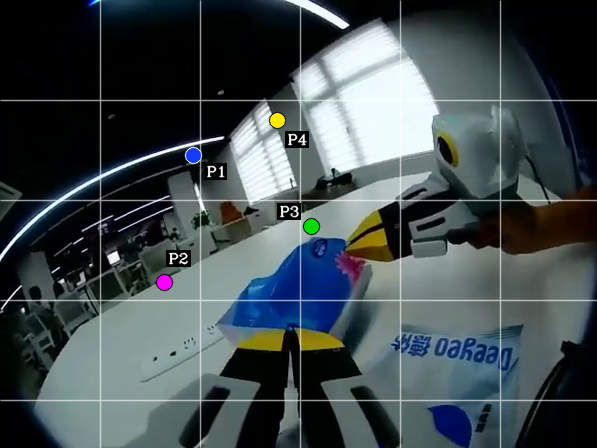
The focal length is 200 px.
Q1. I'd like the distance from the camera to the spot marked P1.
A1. 4132 mm from the camera.

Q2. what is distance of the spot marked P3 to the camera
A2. Its depth is about 681 mm.

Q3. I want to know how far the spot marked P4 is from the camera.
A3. Maybe 2886 mm.

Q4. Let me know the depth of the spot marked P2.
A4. 606 mm from the camera.

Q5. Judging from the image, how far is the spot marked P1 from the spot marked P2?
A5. I'd say 4610 mm.

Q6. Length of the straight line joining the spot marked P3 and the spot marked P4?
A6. I get 2937 mm.

